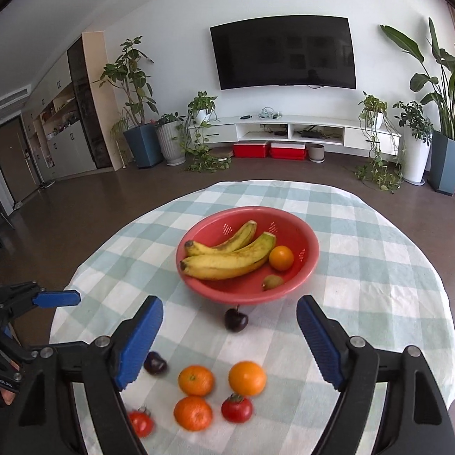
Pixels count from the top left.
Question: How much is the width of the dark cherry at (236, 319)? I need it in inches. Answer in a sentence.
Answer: To grasp the dark cherry at (236, 319), the gripper must open about 1.2 inches.

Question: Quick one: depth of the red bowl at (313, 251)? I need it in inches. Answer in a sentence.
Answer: Relative to the camera, the red bowl at (313, 251) sits at a depth of 10.4 inches.

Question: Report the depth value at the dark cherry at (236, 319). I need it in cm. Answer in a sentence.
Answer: The dark cherry at (236, 319) sits 24.2 centimetres from the camera.

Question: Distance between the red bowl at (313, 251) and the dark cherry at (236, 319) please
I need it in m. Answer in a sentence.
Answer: Taking depth into account, the red bowl at (313, 251) and the dark cherry at (236, 319) are 0.130 metres apart.

